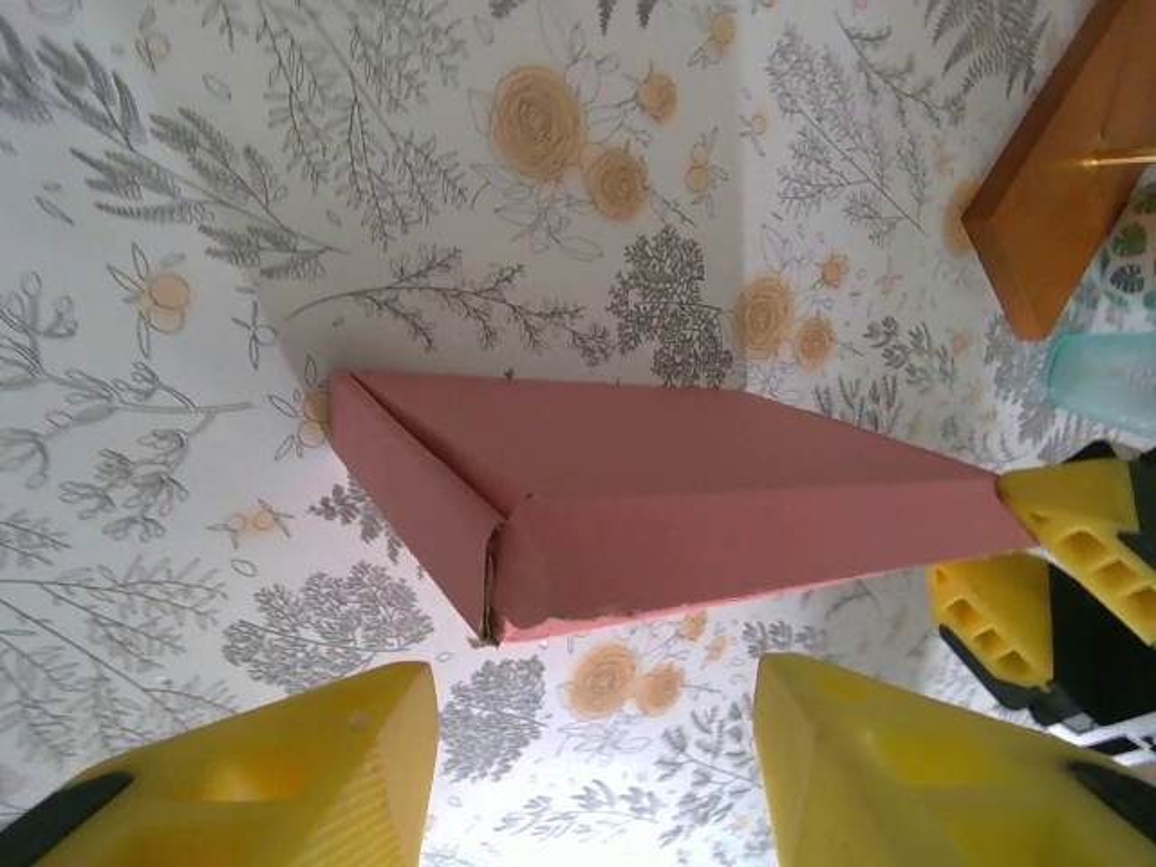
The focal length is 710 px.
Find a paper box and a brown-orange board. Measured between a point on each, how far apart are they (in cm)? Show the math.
Paper box: pixel (564, 506), depth ~ 13.9 cm
Brown-orange board: pixel (1041, 215), depth ~ 43.3 cm
Offset across the image ~ 32.5 cm
Depth offset = 43.3 - 13.9 = 29.4 cm
Straight-line distance = sqrt(offset across the image**2 + depth offset**2) = sqrt(32.5**2 + 29.4**2) = 43.8 cm
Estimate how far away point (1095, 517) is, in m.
0.218
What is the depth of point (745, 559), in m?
0.162
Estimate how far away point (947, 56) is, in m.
0.377
